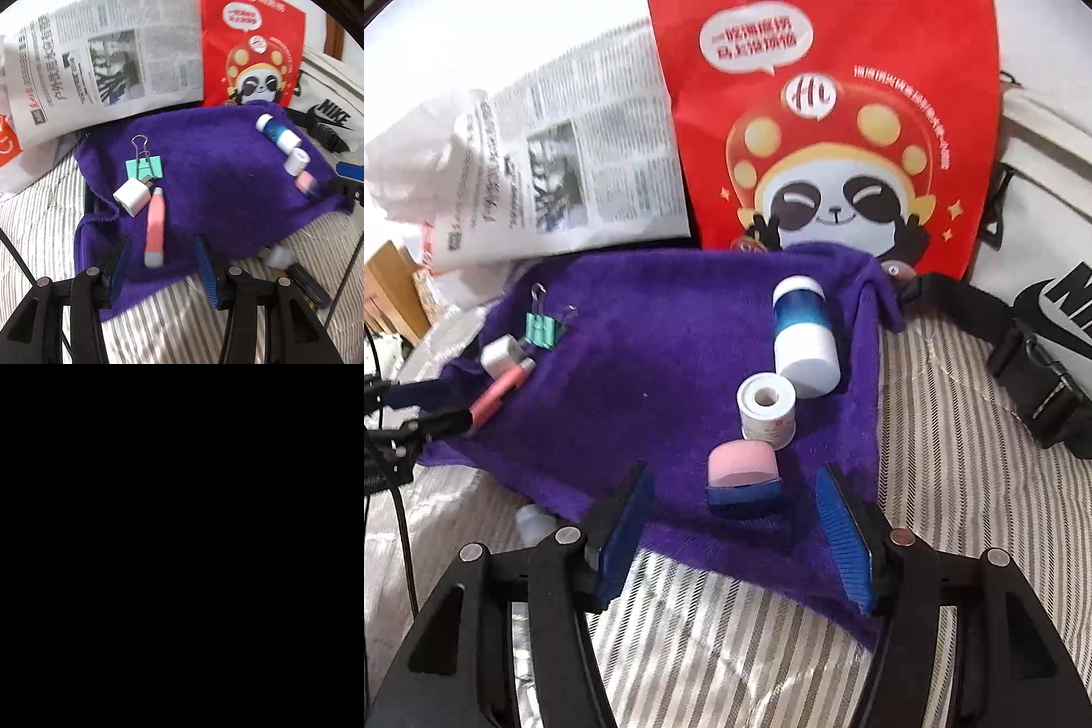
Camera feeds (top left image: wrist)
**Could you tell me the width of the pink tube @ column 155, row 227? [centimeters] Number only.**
1.6

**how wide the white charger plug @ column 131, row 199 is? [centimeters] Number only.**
3.1

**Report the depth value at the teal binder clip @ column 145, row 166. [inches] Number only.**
8.0

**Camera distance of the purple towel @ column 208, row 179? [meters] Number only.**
0.203

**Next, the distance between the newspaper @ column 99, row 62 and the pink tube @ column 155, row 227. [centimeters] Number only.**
21.3

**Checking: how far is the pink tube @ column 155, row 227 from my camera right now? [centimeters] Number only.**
16.1

